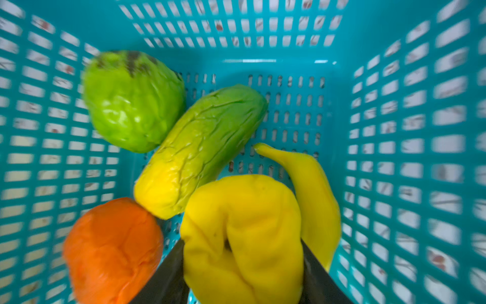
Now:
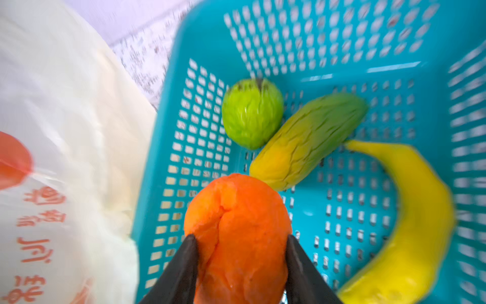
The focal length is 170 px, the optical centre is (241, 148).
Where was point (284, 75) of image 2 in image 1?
[192, 49]
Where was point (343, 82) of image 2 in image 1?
[259, 71]
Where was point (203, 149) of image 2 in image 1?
[60, 152]
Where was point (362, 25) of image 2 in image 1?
[275, 0]
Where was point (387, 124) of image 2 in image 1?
[297, 126]
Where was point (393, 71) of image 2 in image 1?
[308, 66]
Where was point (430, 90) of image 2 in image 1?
[337, 93]
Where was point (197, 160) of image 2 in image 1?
[45, 172]
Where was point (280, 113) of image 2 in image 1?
[175, 105]
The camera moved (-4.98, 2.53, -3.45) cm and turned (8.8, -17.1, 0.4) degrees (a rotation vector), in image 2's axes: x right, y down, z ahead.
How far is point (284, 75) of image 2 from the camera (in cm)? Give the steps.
Match in image 1: (192, 49)
Lens distortion: small, but non-square pixels can throw off triangulation
Depth ≈ 21.1 cm
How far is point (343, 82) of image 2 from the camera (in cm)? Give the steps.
Match in image 1: (259, 71)
Lens distortion: small, but non-square pixels can throw off triangulation
Depth ≈ 18.9 cm
